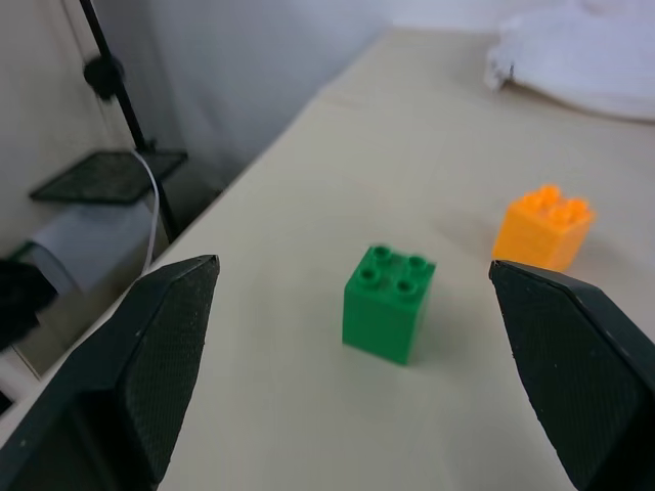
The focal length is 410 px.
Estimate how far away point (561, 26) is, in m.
0.426
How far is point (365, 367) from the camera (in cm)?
18.2
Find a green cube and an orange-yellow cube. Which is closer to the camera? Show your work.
Green cube: pixel (387, 288), depth ≈ 17.4 cm
Orange-yellow cube: pixel (544, 229), depth ≈ 20.6 cm
Comparison: 17.4 < 20.6
Closer: green cube
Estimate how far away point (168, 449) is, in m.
0.070
